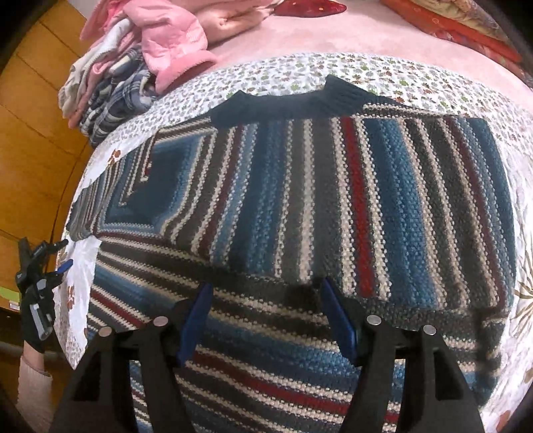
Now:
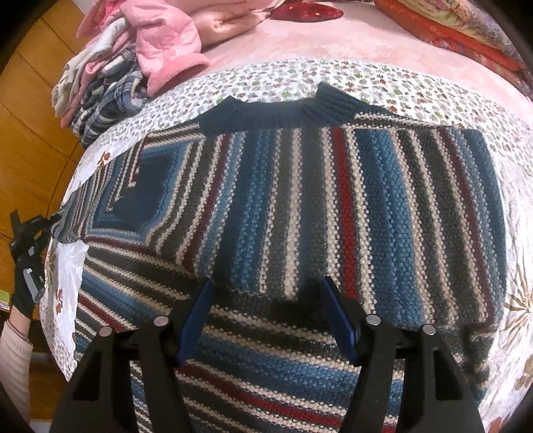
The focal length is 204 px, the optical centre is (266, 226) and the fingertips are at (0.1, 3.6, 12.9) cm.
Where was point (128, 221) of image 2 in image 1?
[141, 214]
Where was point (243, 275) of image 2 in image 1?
[259, 260]
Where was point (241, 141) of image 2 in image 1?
[253, 133]
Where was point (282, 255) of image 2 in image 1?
[298, 240]
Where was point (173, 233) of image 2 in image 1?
[188, 223]
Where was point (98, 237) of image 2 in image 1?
[111, 231]
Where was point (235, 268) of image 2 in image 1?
[251, 253]
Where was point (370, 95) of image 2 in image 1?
[377, 86]
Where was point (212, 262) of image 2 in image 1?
[227, 249]
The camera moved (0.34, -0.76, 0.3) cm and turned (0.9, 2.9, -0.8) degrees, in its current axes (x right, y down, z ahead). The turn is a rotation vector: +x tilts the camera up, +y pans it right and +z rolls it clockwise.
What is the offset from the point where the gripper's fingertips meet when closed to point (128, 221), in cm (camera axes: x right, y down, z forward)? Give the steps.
Match in image 1: (141, 214)
Lens distortion: too large to triangulate
Depth by eye: about 21.3 cm
Right of the camera: about -17.4 cm
Down from the camera: about -0.7 cm
From the fingertips = (right, down, depth) - fingertips = (-17.4, -0.7, 21.3) - (0.1, 3.6, 12.9) = (-17.5, -4.3, 8.4) cm
Is that point where the fingertips would close? no
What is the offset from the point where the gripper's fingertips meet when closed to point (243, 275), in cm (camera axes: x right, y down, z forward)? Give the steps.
Match in image 1: (259, 260)
Lens distortion: small
Corrected for the turn = (259, 260) rotated by (-0.9, -2.9, 0.8) degrees = (248, 263)
Parallax in y = 263 - 275 = -12 px
Pixels from centre = 263 - 226 = 37 px
Depth = (focal length * move down - pixels from centre * move ahead) / parallax = (204 * (-0.76) - 37 * 0.3) / (-12) = (-155.04 - 11.1) / (-12) = -166.14 / (-12) = 13.8 cm
Right of the camera = (x - centre x) * depth / focal length = (243 - 266) * 13.8 / 204 = -1.6 cm
Down from the camera = (y - centre y) * depth / focal length = (275 - 226) * 13.8 / 204 = 3.3 cm
From the fingertips = (right, down, depth) - fingertips = (-1.6, 3.3, 13.8) - (0.1, 3.6, 12.9) = (-1.7, -0.3, 0.9) cm
Is that point where the fingertips would close? maybe
